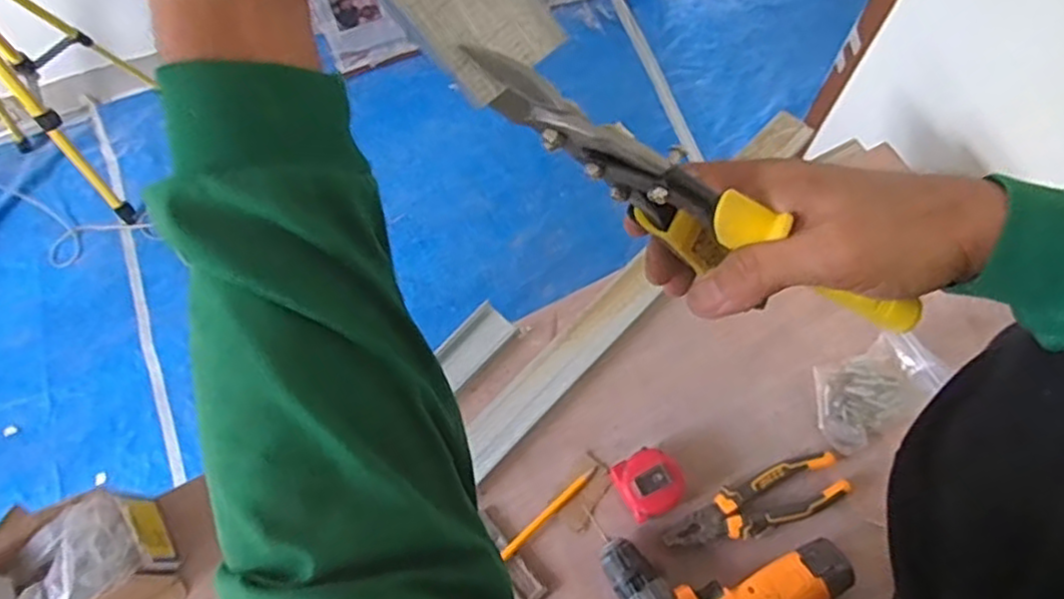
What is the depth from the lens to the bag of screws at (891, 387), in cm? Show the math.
Opposite edges: (819, 429), (937, 357)
True size across the line of sight ≈ 14.8 cm
Size in pixels = sqrt((937 - 819)^2 + (429 - 357)^2) = 138 px
Focal length ≈ 680 px
Distance = focal length * true size / size in pixels = 680 * 14.8 / 138 = 72.9 cm
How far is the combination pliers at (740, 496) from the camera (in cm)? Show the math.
Opposite edges: (670, 547), (842, 479)
True size across the line of sight ≈ 18.7 cm
Size in pixels = sqrt((842 - 670)^2 + (547 - 479)^2) = 185 px
Distance = focal length * true size / size in pixels = 680 * 18.7 / 185 = 68.7 cm
